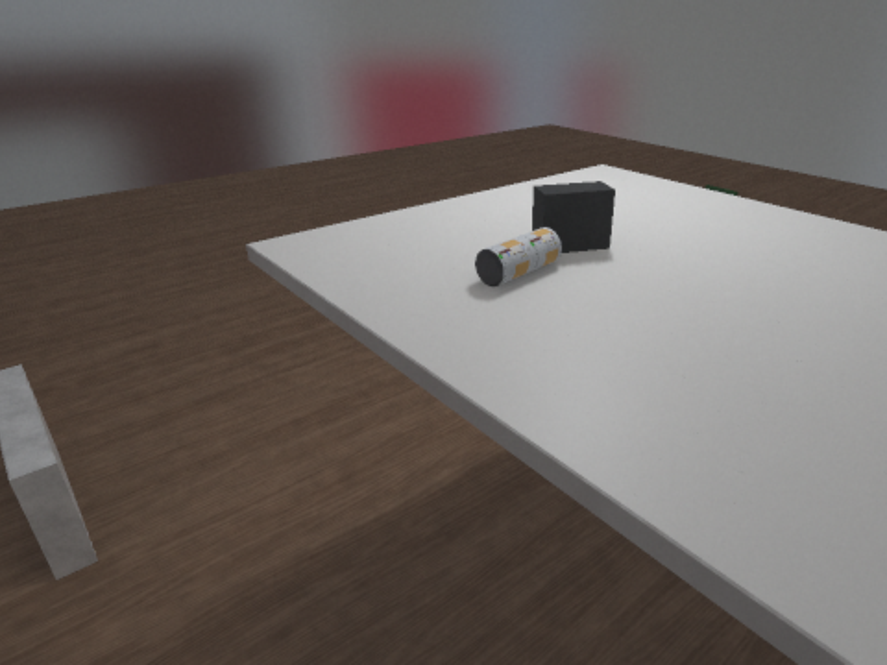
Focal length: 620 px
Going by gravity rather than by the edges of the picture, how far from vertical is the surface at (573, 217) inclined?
About 0°

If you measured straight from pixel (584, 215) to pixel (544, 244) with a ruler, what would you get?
About 10.9 centimeters

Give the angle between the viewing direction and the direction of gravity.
About 62°

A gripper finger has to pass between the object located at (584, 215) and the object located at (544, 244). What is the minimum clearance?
About 1.0 centimeters

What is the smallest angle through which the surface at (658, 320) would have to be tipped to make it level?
About 0°

